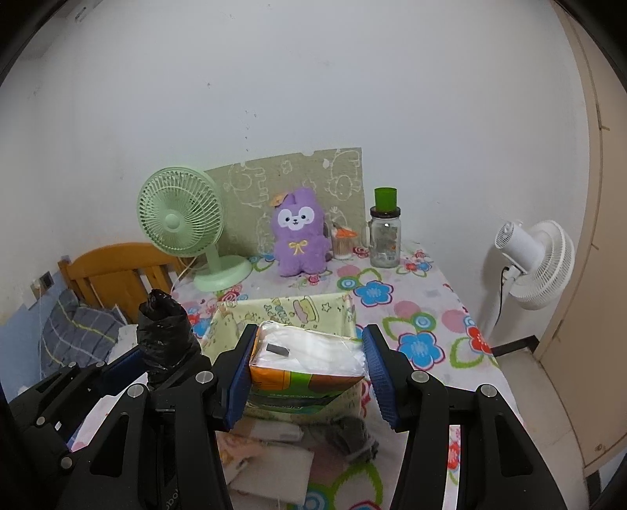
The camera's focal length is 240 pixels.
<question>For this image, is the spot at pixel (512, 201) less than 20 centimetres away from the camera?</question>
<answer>No.</answer>
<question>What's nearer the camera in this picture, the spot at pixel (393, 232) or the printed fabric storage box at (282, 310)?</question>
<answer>The printed fabric storage box at (282, 310).</answer>
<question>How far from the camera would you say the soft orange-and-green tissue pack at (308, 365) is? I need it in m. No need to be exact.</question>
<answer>Approximately 0.10 metres.</answer>
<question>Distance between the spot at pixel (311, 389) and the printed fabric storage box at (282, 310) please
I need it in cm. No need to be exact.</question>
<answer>Approximately 26 centimetres.</answer>
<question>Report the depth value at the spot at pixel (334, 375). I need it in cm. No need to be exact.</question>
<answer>Approximately 10 centimetres.</answer>
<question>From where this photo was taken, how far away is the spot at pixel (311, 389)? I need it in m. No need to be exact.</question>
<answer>Approximately 0.10 metres.</answer>
